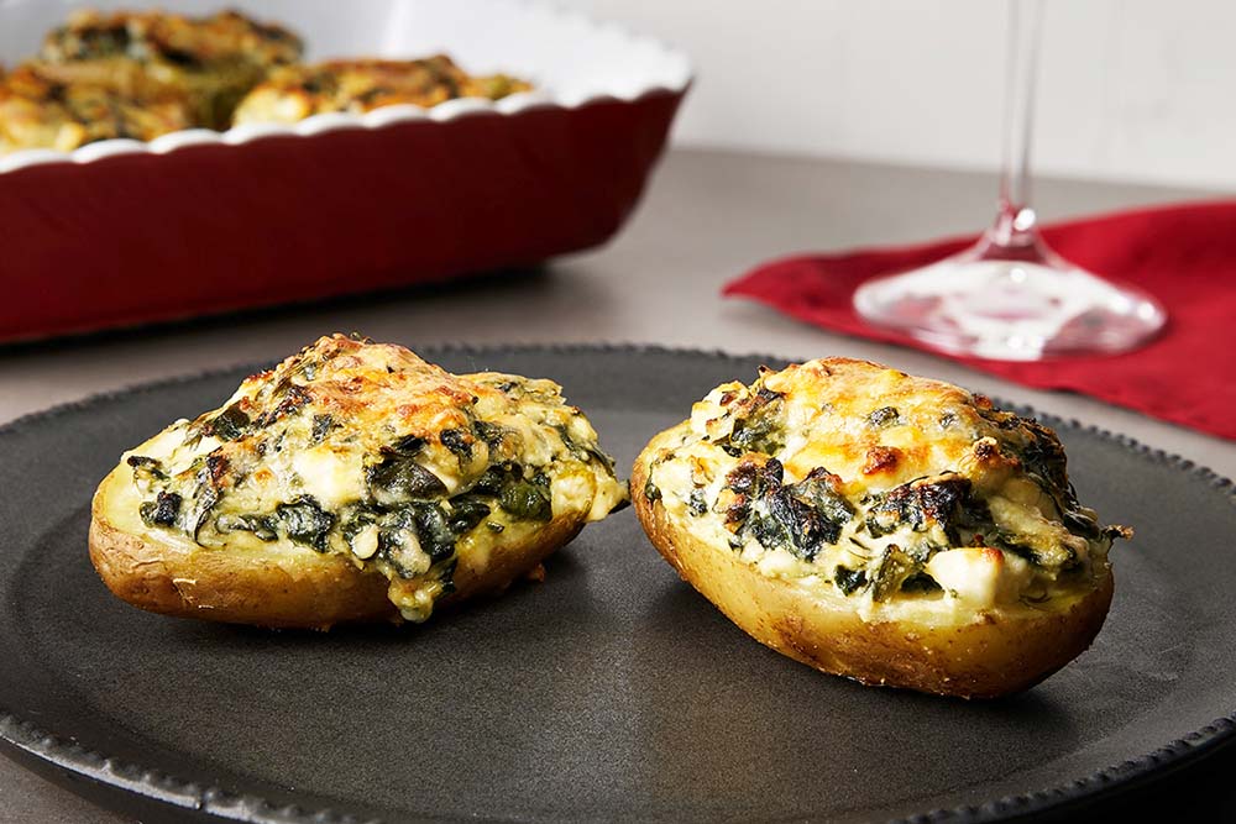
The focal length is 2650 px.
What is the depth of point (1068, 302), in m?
0.68
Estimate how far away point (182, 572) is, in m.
0.43
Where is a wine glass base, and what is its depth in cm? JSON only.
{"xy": [1010, 309], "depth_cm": 67.6}
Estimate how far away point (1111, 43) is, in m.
0.88
